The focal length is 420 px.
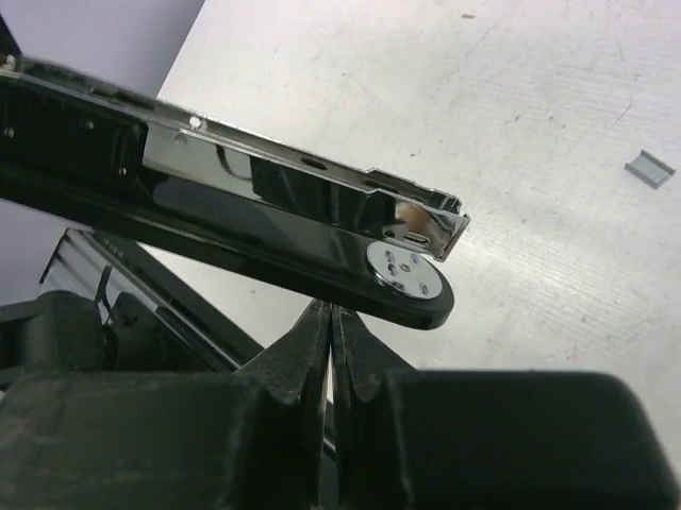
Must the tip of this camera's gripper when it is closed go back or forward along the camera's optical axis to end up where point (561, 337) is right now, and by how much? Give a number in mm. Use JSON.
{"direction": "forward", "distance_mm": 119}

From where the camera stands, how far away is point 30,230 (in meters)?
0.579

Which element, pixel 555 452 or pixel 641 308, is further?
pixel 641 308

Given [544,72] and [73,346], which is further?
[73,346]

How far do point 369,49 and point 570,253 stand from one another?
0.879ft

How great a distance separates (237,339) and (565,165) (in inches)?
12.51

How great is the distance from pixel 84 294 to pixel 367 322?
0.421 metres

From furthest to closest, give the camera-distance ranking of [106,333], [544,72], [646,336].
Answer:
[106,333]
[544,72]
[646,336]

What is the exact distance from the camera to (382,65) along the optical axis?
39.4 cm

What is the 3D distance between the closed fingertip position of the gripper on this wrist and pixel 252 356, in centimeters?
26.8

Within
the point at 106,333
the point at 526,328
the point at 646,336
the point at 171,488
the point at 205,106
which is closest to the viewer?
the point at 171,488

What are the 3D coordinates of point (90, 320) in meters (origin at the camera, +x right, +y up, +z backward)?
(-0.215, -0.058, -0.362)

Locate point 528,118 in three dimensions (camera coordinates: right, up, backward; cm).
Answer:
(14.3, 10.2, -31.3)

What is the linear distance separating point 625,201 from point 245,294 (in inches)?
12.67

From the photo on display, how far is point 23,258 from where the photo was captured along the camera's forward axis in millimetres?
587

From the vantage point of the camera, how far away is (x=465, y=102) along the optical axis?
342mm

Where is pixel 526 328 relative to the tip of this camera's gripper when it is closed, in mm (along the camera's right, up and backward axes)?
(129, -32, -131)

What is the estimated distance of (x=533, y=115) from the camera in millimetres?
311

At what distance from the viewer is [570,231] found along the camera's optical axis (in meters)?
0.280

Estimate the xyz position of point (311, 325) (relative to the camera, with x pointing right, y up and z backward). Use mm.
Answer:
(-7, -19, -112)

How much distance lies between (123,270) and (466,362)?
432 millimetres

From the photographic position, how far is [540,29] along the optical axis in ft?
1.064

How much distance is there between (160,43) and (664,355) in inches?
27.14

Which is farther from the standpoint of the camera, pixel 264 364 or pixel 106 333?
pixel 106 333

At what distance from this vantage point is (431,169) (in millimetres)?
343

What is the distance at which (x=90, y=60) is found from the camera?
1.813 ft

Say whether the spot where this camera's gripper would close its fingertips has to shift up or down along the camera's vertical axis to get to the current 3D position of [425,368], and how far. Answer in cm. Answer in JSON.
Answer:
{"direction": "down", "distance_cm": 6.6}
